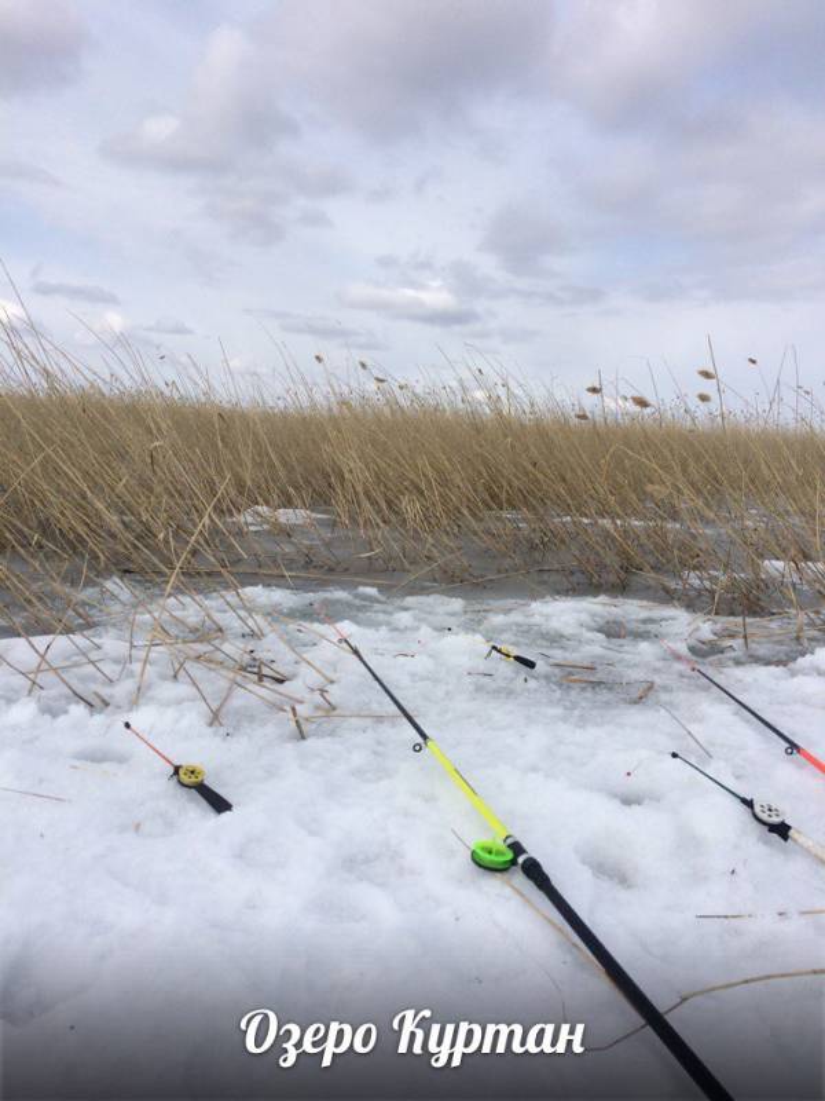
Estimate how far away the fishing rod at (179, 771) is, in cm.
145.7
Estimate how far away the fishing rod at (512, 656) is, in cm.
209.4
